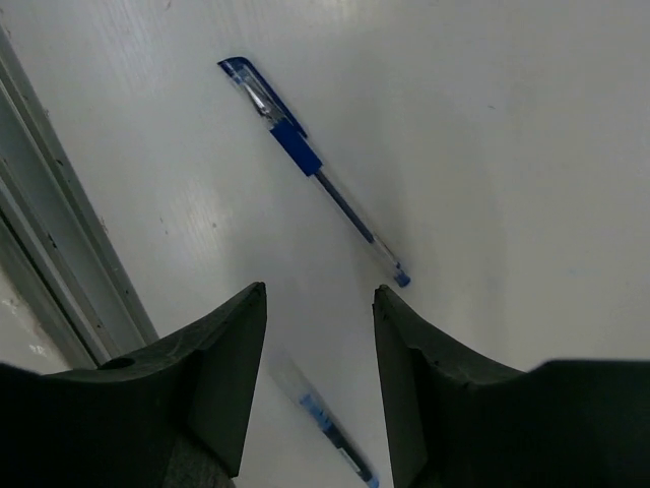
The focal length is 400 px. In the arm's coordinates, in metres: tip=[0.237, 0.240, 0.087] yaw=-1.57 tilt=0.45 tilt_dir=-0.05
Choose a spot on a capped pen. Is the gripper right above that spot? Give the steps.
Capped pen: at (315, 173)
Where the gripper would land: (320, 221)
Gap right in the image ≈ -0.002 m
Gap up in the image ≈ 0.028 m
Image right, in the arm's axes = (cos(yaw), sin(yaw)) = (cos(-1.57), sin(-1.57)) = (0.001, -1.000)
Image up, in the arm's axes = (-sin(yaw), cos(yaw)) = (1.000, 0.001)
Move = gap right × image right + gap up × image up = -0.002 × (0.001, -1.000) + 0.028 × (1.000, 0.001) = (0.028, 0.002) m
New position = tip + move = (0.237, 0.240) + (0.028, 0.002) = (0.265, 0.242) m
Distance to move = √(0.028² + 0.002²) = 0.028 m
Lined up (within 0.02 m)? 0.028 ≥ 0.02, so no
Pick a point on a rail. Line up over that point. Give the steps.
Rail: at (41, 234)
Where the gripper would land: (320, 221)
Gap right in the image ≈ -0.155 m
Gap up in the image ≈ -0.008 m
Image right, in the arm's axes = (cos(yaw), sin(yaw)) = (cos(-1.57), sin(-1.57)) = (0.001, -1.000)
Image up, in the arm's axes = (-sin(yaw), cos(yaw)) = (1.000, 0.001)
Move = gap right × image right + gap up × image up = -0.155 × (0.001, -1.000) + (-0.008) × (1.000, 0.001) = (-0.008, 0.155) m
New position = tip + move = (0.237, 0.240) + (-0.008, 0.155) = (0.229, 0.395) m
Distance to move = √((-0.008)² + 0.155²) = 0.155 m
Lined up before the move (within 0.02 m)? 0.155 ≥ 0.02, so no
